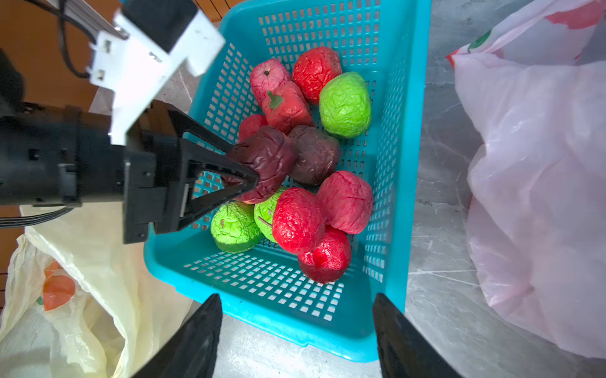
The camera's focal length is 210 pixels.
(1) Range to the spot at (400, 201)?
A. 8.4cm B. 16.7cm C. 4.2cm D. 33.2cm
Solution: B
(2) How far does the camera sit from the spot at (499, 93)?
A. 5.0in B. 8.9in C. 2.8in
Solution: A
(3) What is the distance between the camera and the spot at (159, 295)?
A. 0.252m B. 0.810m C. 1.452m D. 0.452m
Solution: A
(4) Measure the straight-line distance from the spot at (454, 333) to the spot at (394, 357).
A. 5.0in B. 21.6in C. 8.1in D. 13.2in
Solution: C
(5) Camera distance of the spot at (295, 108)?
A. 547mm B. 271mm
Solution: B
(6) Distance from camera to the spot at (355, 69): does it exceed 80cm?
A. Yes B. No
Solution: B
